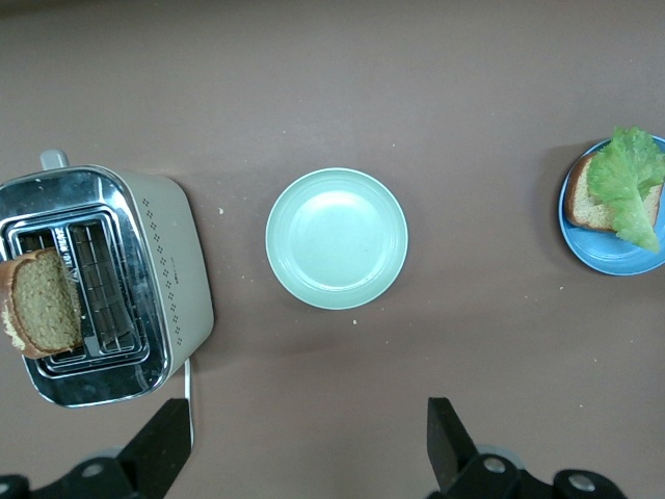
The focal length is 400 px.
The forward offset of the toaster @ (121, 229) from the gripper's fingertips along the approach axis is 0.244 metres.
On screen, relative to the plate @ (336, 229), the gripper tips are lower.
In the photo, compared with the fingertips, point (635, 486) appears lower.
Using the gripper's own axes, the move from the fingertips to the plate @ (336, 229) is 0.010 metres to the right, 0.061 metres up and 0.422 metres forward.
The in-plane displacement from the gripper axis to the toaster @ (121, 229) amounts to 0.206 metres to the left and 0.066 metres up.
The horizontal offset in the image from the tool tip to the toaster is 0.206 metres to the left.
